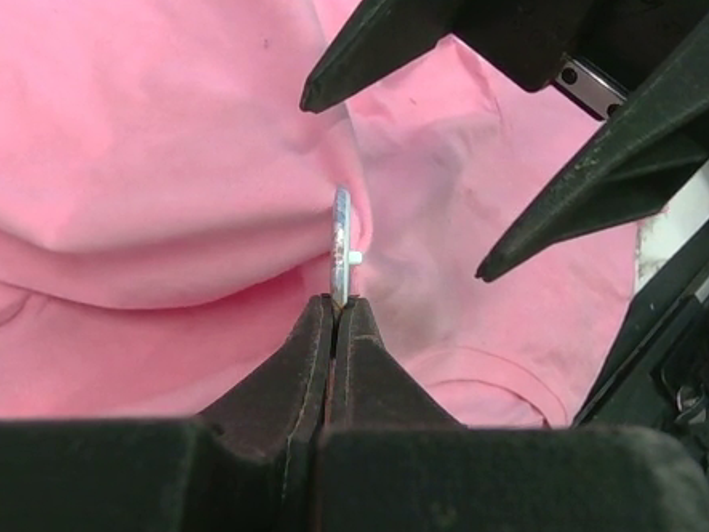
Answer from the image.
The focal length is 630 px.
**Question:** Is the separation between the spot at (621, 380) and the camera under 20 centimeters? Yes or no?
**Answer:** No

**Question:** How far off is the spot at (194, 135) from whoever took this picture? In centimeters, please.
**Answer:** 30.5 centimeters

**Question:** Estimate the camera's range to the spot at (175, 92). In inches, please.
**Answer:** 12.5 inches

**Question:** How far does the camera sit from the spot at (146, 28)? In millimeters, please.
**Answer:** 330 millimeters

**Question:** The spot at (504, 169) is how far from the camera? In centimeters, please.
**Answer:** 44.0 centimeters

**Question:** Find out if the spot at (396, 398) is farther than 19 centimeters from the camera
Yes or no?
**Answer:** No

